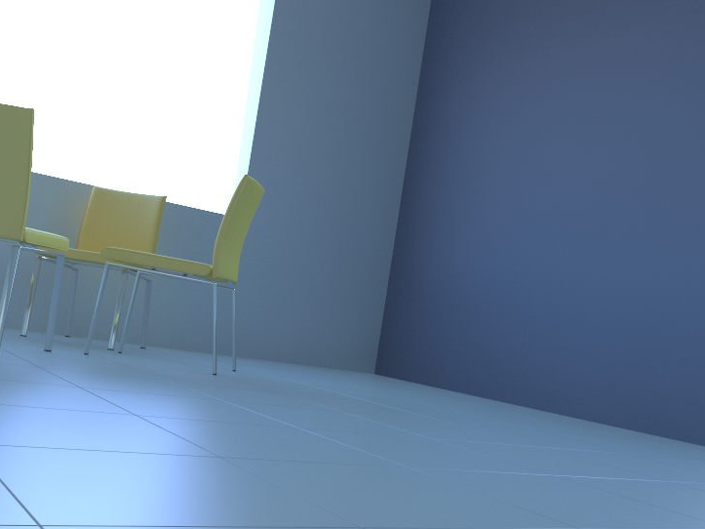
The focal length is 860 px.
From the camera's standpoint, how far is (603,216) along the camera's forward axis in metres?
3.72

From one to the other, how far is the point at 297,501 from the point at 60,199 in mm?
3258

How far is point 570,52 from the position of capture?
4.07 meters

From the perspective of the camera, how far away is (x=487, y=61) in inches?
180

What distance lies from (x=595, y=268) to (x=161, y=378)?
202 cm

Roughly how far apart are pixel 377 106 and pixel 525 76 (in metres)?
0.94

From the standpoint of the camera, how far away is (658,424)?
10.8ft

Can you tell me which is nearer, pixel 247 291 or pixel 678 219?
pixel 678 219

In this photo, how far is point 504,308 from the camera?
4.13m

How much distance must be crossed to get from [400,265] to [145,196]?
5.18 feet

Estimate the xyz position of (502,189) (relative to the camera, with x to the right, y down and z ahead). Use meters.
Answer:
(0.74, -0.37, 4.30)

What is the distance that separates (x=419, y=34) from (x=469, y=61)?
0.50 m

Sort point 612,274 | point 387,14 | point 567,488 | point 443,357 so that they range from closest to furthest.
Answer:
point 567,488, point 612,274, point 443,357, point 387,14

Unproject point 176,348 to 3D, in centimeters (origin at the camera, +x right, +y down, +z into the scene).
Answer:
(-88, 42, 430)

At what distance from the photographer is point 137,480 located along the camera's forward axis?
102 centimetres

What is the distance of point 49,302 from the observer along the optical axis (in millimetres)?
3967

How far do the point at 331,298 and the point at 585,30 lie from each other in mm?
1890

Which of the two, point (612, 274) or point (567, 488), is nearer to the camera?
point (567, 488)

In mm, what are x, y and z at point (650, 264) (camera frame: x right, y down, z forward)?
(1198, -1, 3469)

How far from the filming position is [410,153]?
16.5 feet

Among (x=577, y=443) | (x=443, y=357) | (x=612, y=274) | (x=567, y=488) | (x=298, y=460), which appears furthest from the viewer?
(x=443, y=357)

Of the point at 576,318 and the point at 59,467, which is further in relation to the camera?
the point at 576,318

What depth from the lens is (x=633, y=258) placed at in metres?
3.55
